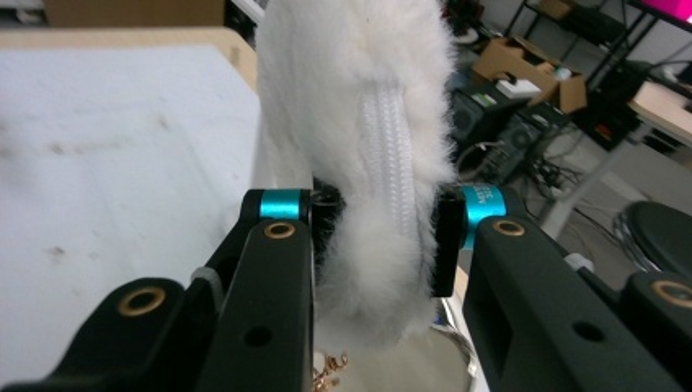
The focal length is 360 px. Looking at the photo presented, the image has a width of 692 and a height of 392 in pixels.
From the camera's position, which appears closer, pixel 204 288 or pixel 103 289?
pixel 204 288

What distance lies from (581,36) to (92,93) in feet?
10.271

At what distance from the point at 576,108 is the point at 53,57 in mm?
2687

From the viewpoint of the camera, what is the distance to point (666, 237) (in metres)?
0.735

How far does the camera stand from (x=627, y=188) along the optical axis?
6.412 ft

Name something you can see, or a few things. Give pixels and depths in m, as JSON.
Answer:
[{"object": "woven strap", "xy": [397, 154], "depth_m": 0.094}]

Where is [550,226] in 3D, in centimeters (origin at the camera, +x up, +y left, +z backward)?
(-12.8, -85.7, -147.3)

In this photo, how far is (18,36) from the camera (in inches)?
17.27

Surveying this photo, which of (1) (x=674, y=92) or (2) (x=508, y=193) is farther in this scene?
(1) (x=674, y=92)

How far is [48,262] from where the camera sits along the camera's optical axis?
0.847 feet

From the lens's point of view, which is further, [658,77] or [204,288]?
[658,77]

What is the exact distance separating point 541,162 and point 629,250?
3.704 ft

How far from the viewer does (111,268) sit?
0.268 metres

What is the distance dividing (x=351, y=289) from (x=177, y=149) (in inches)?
13.32

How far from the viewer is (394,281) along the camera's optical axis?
93mm

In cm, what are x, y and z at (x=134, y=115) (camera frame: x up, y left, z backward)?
(8.9, 23.3, -39.0)

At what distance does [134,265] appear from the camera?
274mm

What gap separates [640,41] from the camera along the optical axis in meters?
2.338
